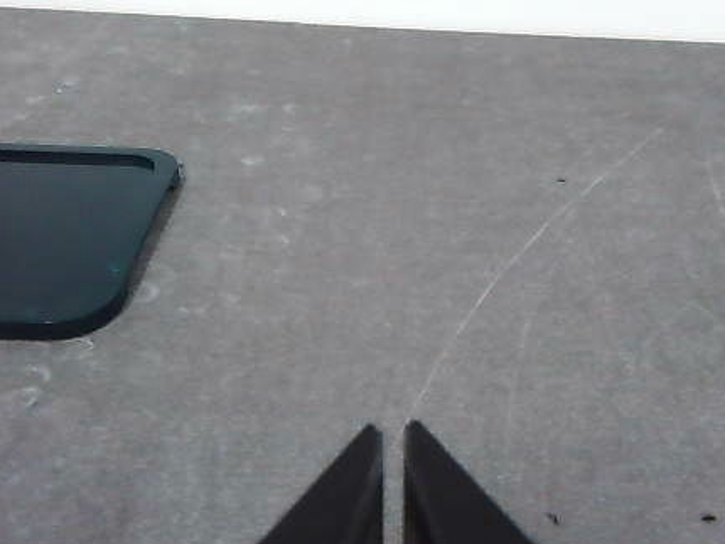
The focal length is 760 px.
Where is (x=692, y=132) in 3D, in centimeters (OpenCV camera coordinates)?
(22.8, -9.7, 52.0)

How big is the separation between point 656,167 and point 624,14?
270mm

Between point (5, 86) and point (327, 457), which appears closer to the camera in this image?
point (327, 457)

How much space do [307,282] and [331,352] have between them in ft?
0.169

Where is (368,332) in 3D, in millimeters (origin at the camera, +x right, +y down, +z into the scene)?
(3, 26, 326)

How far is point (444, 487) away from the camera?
9.8 centimetres

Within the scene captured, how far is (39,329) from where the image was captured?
1.026 feet

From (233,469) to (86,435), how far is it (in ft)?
0.180

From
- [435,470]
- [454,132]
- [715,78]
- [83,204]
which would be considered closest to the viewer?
[435,470]

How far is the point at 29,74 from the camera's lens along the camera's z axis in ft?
1.796

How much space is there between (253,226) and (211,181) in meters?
0.055

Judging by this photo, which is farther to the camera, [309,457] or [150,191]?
[150,191]

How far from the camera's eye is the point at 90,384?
294 millimetres

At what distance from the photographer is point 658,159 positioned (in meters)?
0.481

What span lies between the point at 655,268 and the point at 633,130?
175 millimetres

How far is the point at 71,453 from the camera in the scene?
0.266 metres

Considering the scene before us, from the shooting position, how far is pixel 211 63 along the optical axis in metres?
0.586

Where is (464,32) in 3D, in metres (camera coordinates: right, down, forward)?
(0.092, -0.217, 0.685)

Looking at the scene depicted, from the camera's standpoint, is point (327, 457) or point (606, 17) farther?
point (606, 17)

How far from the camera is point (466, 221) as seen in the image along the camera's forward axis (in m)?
0.408

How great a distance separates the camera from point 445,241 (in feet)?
1.281

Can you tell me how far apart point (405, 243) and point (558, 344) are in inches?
3.92

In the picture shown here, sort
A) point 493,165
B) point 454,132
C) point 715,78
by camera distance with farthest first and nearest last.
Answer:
point 715,78 → point 454,132 → point 493,165
